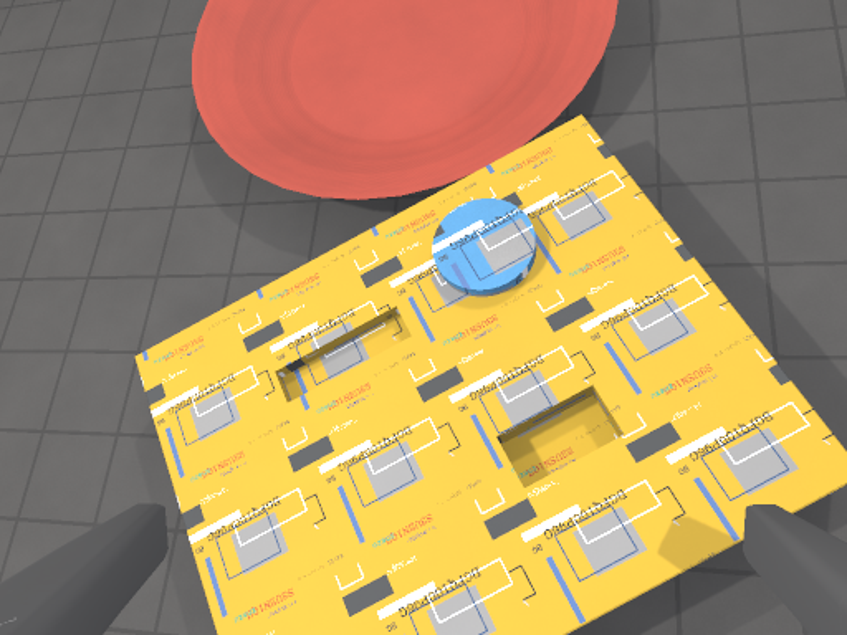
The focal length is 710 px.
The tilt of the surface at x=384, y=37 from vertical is 90 degrees.
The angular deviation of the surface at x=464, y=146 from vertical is 63 degrees.
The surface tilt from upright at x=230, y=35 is 62 degrees.
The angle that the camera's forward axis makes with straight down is 26 degrees.
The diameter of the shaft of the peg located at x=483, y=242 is 4.0 cm.
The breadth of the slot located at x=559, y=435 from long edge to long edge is 2.0 cm.
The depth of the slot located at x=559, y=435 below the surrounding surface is 1.3 cm.
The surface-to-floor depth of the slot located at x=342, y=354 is 0.7 cm.
